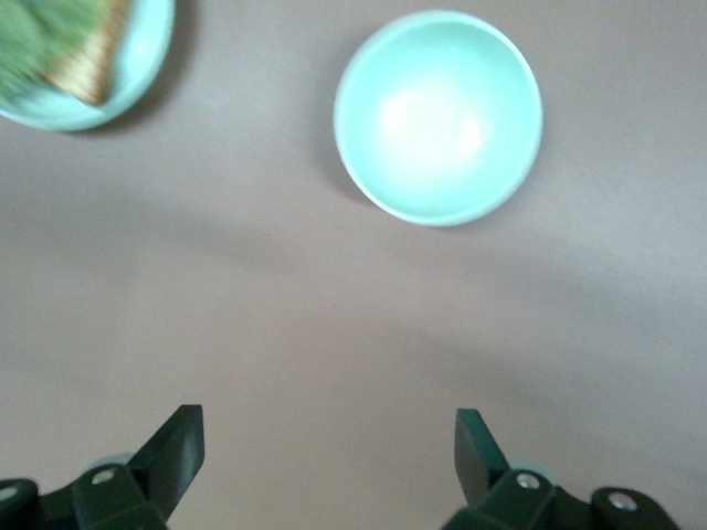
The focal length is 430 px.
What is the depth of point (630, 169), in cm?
33.9
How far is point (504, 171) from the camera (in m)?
0.300
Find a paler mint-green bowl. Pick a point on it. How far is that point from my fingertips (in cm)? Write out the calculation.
Where the fingertips would meet: at (330, 431), depth ≈ 16.4 cm
Paler mint-green bowl: at (438, 117), depth ≈ 32.7 cm
Forward = object depth - fingertip depth = 32.7 - 16.4 = 16.3 cm
Right of the fingertips ≈ 7.2 cm
Down from the fingertips ≈ -17.9 cm
Distance = √(forward² + right² + down²) = √(16.3² + 7.2² + (-17.9)²) = 25.3 cm
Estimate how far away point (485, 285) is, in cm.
36.6
